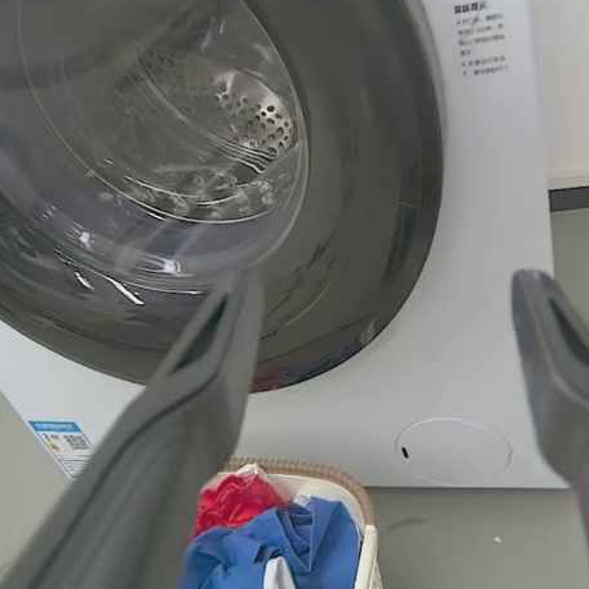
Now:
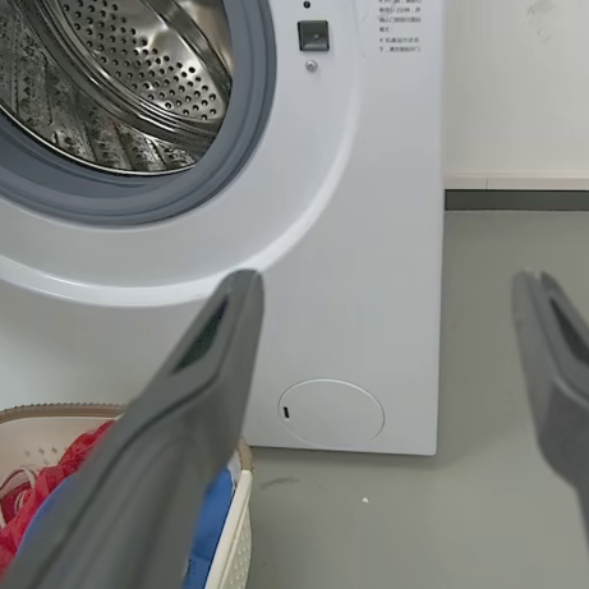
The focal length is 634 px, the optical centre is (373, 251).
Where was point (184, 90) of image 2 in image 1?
[266, 127]
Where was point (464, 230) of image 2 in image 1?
[574, 232]
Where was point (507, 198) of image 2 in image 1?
out of view
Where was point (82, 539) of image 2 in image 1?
on the gripper
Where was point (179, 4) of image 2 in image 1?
[252, 48]
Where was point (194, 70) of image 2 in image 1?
[273, 108]
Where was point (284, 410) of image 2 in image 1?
[402, 451]
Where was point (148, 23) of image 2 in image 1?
[225, 70]
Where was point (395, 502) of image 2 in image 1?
[529, 540]
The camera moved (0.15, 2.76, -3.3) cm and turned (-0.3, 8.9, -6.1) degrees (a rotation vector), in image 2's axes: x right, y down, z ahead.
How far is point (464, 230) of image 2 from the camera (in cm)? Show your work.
In image 1: (574, 232)
Lens distortion: small
With the camera's turn undone = (574, 232) rotated by (0.3, -8.9, 6.1) degrees = (471, 245)
Parallax in y = 245 − 230 = 15 px
Pixels from centre = 245 − 251 = -6 px
Depth = (focal length × move down − pixels from centre × move ahead) ÷ parallax = (634 × 2.76 − (-6) × (-3.3)) ÷ 15 = (1749.84 − 19.8) ÷ 15 = 1730.04 ÷ 15 = 115.3 cm
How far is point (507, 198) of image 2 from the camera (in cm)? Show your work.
In image 1: out of view, so can't triangulate
Depth ≈ 116.7 cm
